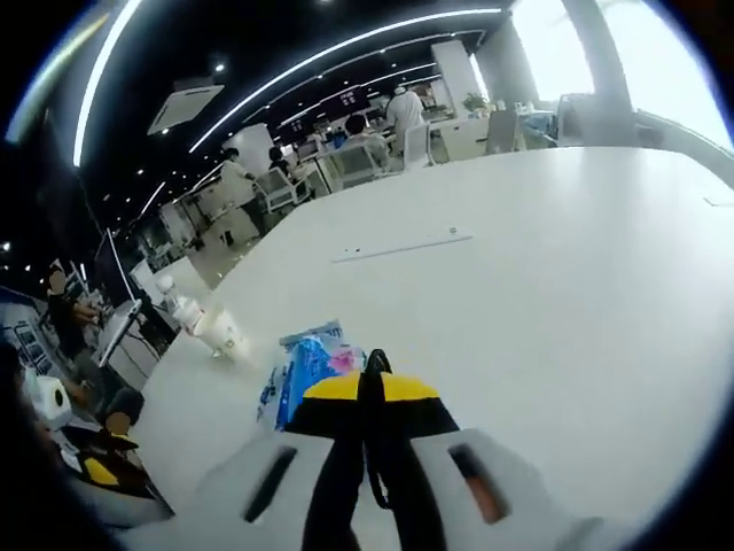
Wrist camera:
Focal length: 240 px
depth at the spot at pixel (248, 410): 0.254 meters
depth at the spot at pixel (478, 251): 0.359 meters
depth at the spot at pixel (211, 223): 4.536 meters
depth at the spot at pixel (205, 192): 4.264 meters
depth at the spot at pixel (502, 292): 0.276 meters
depth at the spot at pixel (198, 209): 4.494 meters
